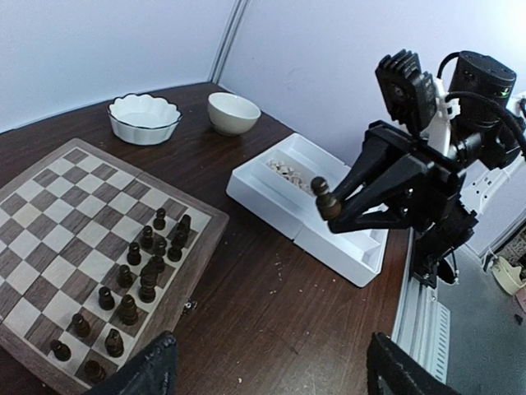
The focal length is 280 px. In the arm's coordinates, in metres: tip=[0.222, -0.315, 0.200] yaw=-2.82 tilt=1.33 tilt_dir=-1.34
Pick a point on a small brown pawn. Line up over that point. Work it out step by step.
Small brown pawn: at (61, 350)
Going straight down, the gripper lands: below the image
Gap right in the image: about -0.131 m
Gap up in the image: about 0.010 m
Image right, in the arm's axes = (cos(yaw), sin(yaw)) = (cos(-2.82), sin(-2.82)) = (-0.949, -0.316)
Image up, in the arm's axes = (-sin(yaw), cos(yaw)) = (0.316, -0.949)
Move = gap right * image right + gap up * image up = -0.131 * (-0.949, -0.316) + 0.010 * (0.316, -0.949) = (0.127, 0.032) m
Target = tip + move = (0.222, -0.315) + (0.127, 0.032) = (0.349, -0.283) m
Length of the move = sqrt(0.127^2 + 0.032^2) = 0.131 m
Lined up before the move (within 0.02 m)? 0.131 >= 0.02, so no
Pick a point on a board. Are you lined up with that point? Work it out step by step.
Board: at (74, 211)
Going straight down, the gripper lands: below the image
Gap right in the image: about -0.195 m
Gap up in the image: about 0.165 m
Image right, in the arm's axes = (cos(yaw), sin(yaw)) = (cos(-2.82), sin(-2.82)) = (-0.949, -0.316)
Image up, in the arm's axes = (-sin(yaw), cos(yaw)) = (0.316, -0.949)
Move = gap right * image right + gap up * image up = -0.195 * (-0.949, -0.316) + 0.165 * (0.316, -0.949) = (0.237, -0.095) m
Target = tip + move = (0.222, -0.315) + (0.237, -0.095) = (0.459, -0.410) m
Length of the move = sqrt(0.237^2 + (-0.095)^2) = 0.255 m
Lined up (within 0.02 m)? 0.255 >= 0.02, so no
